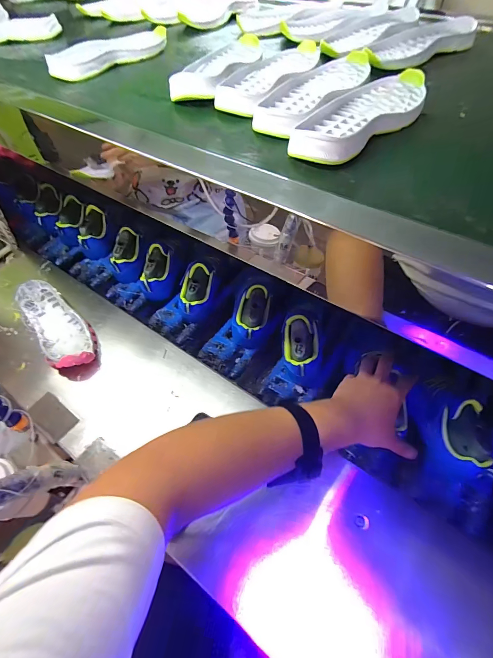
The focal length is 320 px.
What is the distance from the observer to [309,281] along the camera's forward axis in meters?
0.72

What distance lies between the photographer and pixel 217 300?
722 mm

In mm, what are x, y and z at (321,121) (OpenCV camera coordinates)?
(86, -238, 373)

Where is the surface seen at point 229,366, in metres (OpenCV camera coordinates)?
(-0.032, 0.073, 0.629)

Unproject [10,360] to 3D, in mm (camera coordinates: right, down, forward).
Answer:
(-454, 60, 623)

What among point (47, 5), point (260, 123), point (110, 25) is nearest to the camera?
point (260, 123)

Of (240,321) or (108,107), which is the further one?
(240,321)

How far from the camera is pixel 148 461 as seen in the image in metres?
0.28

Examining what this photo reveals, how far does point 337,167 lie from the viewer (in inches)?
13.20

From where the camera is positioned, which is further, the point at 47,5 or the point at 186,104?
the point at 47,5

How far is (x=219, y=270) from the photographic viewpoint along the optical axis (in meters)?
0.74

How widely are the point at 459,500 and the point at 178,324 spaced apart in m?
0.58

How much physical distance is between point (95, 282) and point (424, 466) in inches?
31.36

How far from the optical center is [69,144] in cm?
116.6

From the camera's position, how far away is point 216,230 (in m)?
1.17

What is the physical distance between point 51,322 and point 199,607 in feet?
1.78

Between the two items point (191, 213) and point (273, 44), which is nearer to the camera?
point (273, 44)

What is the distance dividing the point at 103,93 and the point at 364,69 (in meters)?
0.39

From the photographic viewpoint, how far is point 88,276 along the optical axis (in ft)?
2.66

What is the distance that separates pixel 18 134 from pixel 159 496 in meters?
1.25

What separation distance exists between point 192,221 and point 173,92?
710 millimetres

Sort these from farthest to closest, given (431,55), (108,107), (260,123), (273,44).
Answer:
(273,44), (431,55), (108,107), (260,123)

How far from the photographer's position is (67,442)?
510mm
